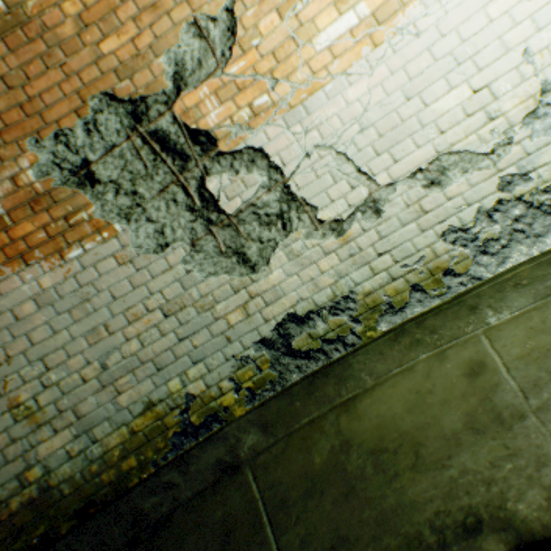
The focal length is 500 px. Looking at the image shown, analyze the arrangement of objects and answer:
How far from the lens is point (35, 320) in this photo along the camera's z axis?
10.8 feet

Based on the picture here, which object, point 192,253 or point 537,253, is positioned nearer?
point 537,253

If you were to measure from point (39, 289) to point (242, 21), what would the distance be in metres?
2.16

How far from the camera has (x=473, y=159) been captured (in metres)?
2.93

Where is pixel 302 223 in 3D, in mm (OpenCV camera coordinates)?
(185, -341, 3322)

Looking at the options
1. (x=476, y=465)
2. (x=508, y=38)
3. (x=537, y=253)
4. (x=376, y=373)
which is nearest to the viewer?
(x=476, y=465)

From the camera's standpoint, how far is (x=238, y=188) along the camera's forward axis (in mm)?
3364

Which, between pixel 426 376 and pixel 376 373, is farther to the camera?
pixel 376 373

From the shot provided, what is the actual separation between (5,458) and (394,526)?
234cm

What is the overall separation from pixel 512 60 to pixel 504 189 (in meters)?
0.71

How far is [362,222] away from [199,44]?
1558 millimetres

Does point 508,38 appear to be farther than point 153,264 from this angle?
No

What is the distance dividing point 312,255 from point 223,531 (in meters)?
1.75

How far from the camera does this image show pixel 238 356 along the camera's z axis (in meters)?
3.43

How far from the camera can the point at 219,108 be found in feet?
10.8

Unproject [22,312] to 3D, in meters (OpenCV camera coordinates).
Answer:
(-1.61, 0.24, 3.28)

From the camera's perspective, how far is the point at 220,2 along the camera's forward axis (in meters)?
3.17

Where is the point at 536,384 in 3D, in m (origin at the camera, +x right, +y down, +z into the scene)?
(1.33, 0.56, 2.48)

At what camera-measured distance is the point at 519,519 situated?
6.18ft

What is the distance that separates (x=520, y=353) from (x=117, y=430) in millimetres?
2532

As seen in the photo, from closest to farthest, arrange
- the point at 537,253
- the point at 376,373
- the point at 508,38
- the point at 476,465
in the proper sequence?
the point at 476,465
the point at 508,38
the point at 537,253
the point at 376,373

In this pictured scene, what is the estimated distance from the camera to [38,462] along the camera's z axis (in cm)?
316

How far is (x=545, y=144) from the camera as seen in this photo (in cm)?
275
